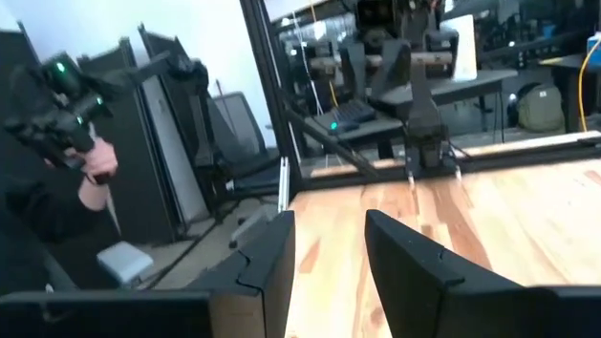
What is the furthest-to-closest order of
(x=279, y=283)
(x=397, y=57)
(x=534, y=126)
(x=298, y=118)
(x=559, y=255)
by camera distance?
(x=534, y=126), (x=298, y=118), (x=559, y=255), (x=397, y=57), (x=279, y=283)

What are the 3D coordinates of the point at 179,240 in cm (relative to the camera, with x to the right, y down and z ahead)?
(-109.0, 64.1, 280.0)

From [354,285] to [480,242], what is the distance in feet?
0.70

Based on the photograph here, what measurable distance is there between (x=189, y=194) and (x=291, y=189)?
93.36 inches

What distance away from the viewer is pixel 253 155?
2655 millimetres

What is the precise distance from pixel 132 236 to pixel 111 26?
1803 mm

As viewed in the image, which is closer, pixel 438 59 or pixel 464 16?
pixel 438 59

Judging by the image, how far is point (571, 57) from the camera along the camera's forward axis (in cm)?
211.3

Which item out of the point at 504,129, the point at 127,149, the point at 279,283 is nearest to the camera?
the point at 279,283

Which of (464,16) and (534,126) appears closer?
(464,16)

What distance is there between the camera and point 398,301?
7.8 cm

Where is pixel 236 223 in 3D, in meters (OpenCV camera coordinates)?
(-0.577, 0.497, 2.820)

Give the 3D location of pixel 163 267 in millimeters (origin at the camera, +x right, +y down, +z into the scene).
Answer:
(-1037, 752, 2362)

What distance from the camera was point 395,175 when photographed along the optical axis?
0.79 m

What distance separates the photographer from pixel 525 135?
2.94 metres

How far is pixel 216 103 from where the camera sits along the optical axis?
8.284 ft

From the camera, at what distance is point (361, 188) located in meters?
0.80

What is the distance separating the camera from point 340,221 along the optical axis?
664 mm

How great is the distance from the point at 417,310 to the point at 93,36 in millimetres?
3244

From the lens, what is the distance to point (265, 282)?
0.198 feet

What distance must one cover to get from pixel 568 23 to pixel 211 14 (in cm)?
328.3

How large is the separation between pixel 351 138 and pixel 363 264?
0.68 meters
